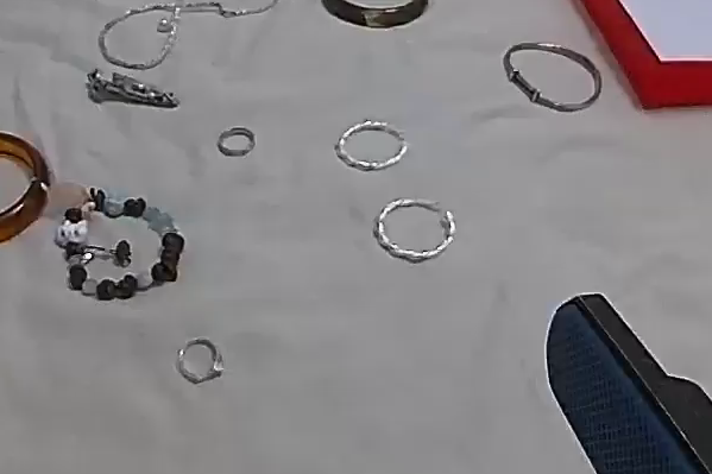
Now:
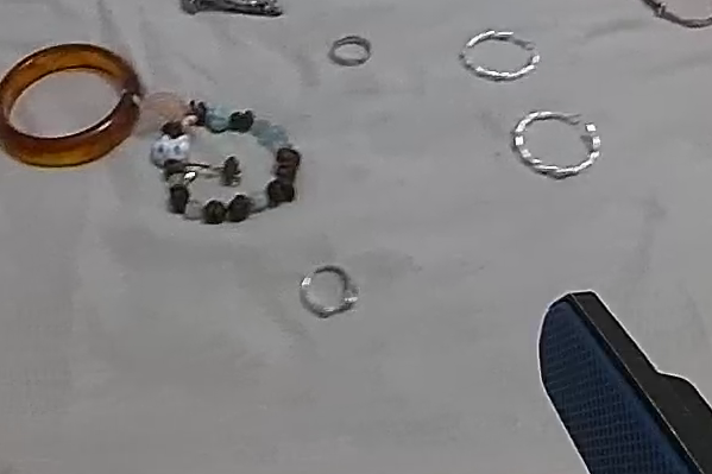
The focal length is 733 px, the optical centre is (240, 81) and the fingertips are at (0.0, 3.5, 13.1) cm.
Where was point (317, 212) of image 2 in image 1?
[197, 291]
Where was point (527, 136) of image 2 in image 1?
[388, 222]
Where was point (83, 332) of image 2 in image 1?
[0, 390]
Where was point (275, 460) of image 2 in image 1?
out of view
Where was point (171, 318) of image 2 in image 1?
[71, 381]
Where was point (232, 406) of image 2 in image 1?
[119, 457]
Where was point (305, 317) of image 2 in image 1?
[181, 383]
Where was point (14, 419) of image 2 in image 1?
out of view
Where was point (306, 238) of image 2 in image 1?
[186, 314]
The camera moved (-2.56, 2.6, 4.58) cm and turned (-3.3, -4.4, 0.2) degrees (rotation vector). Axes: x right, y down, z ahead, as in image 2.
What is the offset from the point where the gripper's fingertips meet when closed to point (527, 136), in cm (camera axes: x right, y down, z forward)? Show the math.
Match in image 1: (388, 222)
Lens distortion: too large to triangulate
Estimated depth ≈ 31.4 cm
Right of the camera ≈ 13.0 cm
Down from the camera ≈ 2.5 cm
From the fingertips = (right, down, depth) - fingertips = (13.0, 2.5, 31.4) - (0.0, 3.5, 13.1) = (13.0, -1.0, 18.3) cm
Is that point where the fingertips would close? no
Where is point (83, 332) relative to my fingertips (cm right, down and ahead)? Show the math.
Match in image 1: (0, 390)
Lens distortion: too large to triangulate
Estimated depth ≈ 25.7 cm
Right of the camera ≈ -5.8 cm
Down from the camera ≈ 9.3 cm
From the fingertips = (right, down, depth) - fingertips = (-5.8, 9.3, 25.7) - (0.0, 3.5, 13.1) = (-5.8, 5.8, 12.6) cm
Is that point where the fingertips would close? no
